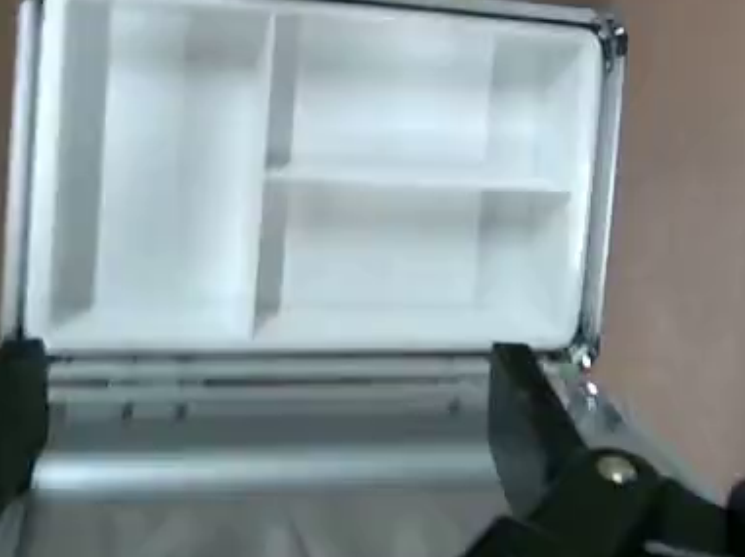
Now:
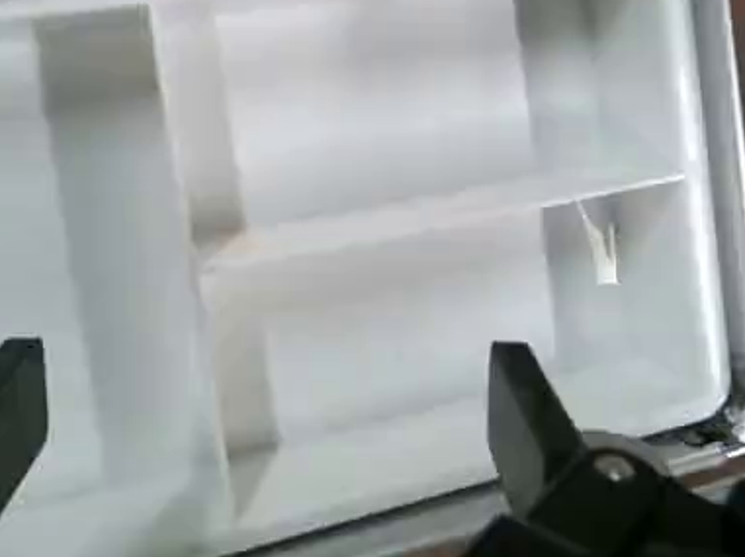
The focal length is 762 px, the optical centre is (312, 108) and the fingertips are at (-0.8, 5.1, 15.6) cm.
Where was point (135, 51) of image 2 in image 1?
[249, 38]
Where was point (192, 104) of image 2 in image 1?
[274, 76]
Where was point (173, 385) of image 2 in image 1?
[225, 252]
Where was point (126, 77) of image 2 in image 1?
[236, 51]
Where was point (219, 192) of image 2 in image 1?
[281, 135]
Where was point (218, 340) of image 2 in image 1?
[264, 231]
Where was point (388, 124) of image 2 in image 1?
[396, 117]
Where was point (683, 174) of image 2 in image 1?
[573, 189]
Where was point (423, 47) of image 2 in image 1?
[430, 74]
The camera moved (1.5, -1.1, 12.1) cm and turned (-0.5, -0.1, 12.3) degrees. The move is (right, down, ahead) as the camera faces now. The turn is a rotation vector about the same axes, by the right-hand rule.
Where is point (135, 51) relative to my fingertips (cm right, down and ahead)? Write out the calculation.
Match in image 1: (249, 38)
Lens distortion: small
With the camera's turn undone = (249, 38) rotated by (0.5, 0.1, -12.3) degrees = (236, 46)
Disparity in x = 236 - 135 = 101 px
Pixels from centre = 236 - 312 = -76 px
Depth = (focal length * move right - pixels from centre * move ahead) / disparity = (762 * 1.5 - (-76) * 12.1) / 101 = (1143 - (-919.6)) / 101 = 2062.6 / 101 = 20.4 cm
Right of the camera = (x - centre x) * depth / focal length = (135 - 312) * 20.4 / 762 = -4.7 cm
Down from the camera = (y - centre y) * depth / focal length = (51 - 108) * 20.4 / 762 = -1.5 cm
From the fingertips = (right, down, depth) - fingertips = (-4.7, -1.5, 20.4) - (-0.8, 5.1, 15.6) = (-3.9, -6.6, 4.8) cm
Would the fingertips close on that exact spot? no
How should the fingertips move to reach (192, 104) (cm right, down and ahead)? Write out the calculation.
Match in image 1: (274, 76)
Lens distortion: small
With the camera's turn undone = (274, 76) rotated by (0.5, 0.1, -12.3) degrees = (269, 78)
Disparity in x = 269 - 192 = 77 px
Pixels from centre = 269 - 312 = -43 px
Depth = (focal length * move right - pixels from centre * move ahead) / disparity = (762 * 1.5 - (-43) * 12.1) / 77 = (1143 - (-520.3)) / 77 = 1663.3 / 77 = 21.6 cm
Right of the camera = (x - centre x) * depth / focal length = (192 - 312) * 21.6 / 762 = -3.4 cm
Down from the camera = (y - centre y) * depth / focal length = (104 - 108) * 21.6 / 762 = -0.1 cm
From the fingertips = (right, down, depth) - fingertips = (-3.4, -0.1, 21.6) - (-0.8, 5.1, 15.6) = (-2.6, -5.2, 6.0) cm
Would the fingertips close on that exact spot? no
